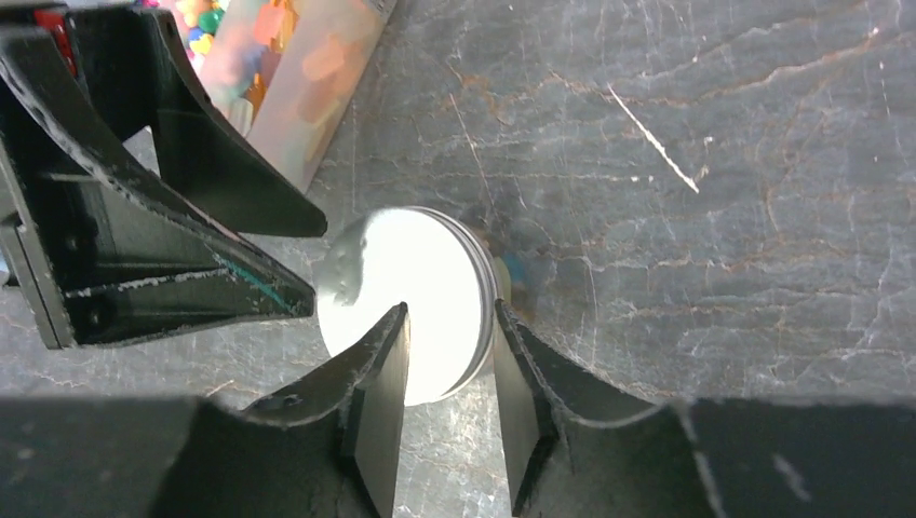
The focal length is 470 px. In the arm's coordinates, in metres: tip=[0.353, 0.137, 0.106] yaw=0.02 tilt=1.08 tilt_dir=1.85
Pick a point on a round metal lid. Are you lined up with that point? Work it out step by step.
Round metal lid: at (395, 259)
Where the gripper would land, going straight down: (483, 314)
Gap right in the picture: about -0.037 m
Gap up in the picture: about 0.023 m
Picture right, in the arm's axes = (cos(yaw), sin(yaw)) = (cos(0.02), sin(0.02)) = (1.000, 0.020)
Picture up, in the arm's axes = (-sin(yaw), cos(yaw)) = (-0.020, 1.000)
Move = gap right * picture right + gap up * picture up = -0.037 * (1.000, 0.020) + 0.023 * (-0.020, 1.000) = (-0.037, 0.022) m
Target = tip + move = (0.353, 0.137) + (-0.037, 0.022) = (0.316, 0.159) m
Length of the move = sqrt((-0.037)^2 + 0.022^2) = 0.043 m
Lined up (within 0.02 m)? 0.043 >= 0.02, so no
